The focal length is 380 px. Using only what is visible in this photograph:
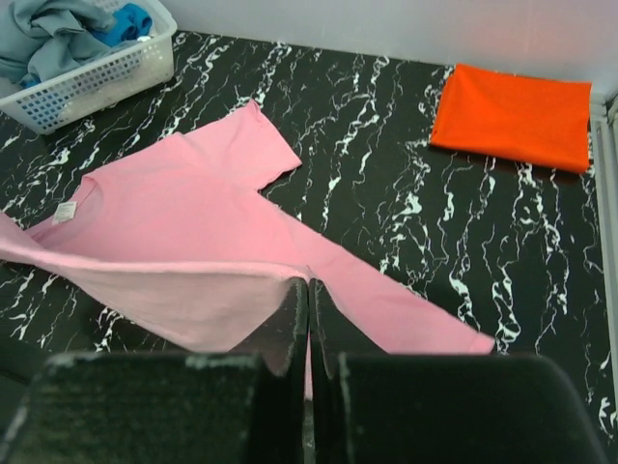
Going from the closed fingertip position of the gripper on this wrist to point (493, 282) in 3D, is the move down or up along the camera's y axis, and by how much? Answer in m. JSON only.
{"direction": "down", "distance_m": 0.041}

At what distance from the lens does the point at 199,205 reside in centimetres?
58.0

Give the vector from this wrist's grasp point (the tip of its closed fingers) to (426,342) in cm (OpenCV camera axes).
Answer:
(13.8, 10.8, 30.3)

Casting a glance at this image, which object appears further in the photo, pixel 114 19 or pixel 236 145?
pixel 114 19

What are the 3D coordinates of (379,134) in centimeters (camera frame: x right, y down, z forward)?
(11.3, -17.3, 64.4)

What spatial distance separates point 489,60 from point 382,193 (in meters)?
0.37

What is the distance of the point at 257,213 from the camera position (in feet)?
1.86

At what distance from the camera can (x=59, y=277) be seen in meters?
0.53

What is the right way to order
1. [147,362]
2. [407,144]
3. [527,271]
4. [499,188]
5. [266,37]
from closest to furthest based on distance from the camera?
1. [147,362]
2. [527,271]
3. [499,188]
4. [407,144]
5. [266,37]

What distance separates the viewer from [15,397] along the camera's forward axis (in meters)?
0.45

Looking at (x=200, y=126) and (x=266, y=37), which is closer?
(x=200, y=126)

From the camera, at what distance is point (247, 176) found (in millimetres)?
609

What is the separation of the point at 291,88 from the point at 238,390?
753 millimetres

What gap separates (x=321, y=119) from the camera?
673 mm

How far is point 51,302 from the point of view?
0.52 m

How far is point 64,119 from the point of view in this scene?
0.69 metres

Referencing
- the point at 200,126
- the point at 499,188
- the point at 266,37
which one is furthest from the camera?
the point at 266,37

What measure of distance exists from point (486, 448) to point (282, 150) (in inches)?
24.77

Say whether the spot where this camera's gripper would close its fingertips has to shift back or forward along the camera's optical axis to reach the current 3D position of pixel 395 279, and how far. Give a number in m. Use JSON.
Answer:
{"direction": "forward", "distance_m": 0.353}

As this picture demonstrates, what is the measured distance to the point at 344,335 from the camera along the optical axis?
8.8 centimetres

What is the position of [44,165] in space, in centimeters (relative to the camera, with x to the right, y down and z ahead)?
(-46.8, -12.3, 65.3)

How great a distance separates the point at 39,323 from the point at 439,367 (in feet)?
1.99

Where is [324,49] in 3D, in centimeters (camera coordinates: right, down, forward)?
(2.5, -38.8, 78.3)

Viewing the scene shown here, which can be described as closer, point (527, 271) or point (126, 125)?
point (527, 271)

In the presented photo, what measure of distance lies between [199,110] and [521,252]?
0.59m

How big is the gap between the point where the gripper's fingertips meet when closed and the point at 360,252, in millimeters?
383

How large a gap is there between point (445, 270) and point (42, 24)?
29.12 inches
